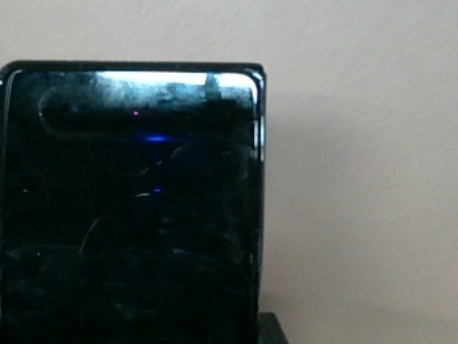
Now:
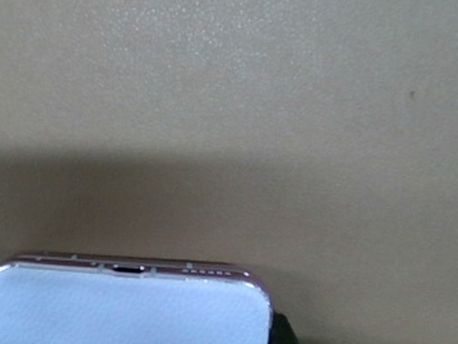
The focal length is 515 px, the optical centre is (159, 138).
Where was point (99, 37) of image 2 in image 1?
out of view
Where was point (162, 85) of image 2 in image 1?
out of view
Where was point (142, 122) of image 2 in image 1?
out of view
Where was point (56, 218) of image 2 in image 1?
out of view
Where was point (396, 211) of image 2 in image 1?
out of view
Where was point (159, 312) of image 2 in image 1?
out of view
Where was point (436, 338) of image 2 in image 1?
out of view
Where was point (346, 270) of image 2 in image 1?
out of view
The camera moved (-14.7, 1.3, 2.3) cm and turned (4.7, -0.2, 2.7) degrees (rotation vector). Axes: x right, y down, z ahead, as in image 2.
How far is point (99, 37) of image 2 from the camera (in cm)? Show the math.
In image 1: out of view, so can't triangulate
Estimated depth: about 14.2 cm
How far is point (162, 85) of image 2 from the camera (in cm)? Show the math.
In image 1: out of view, so can't triangulate
Estimated depth: about 14.3 cm
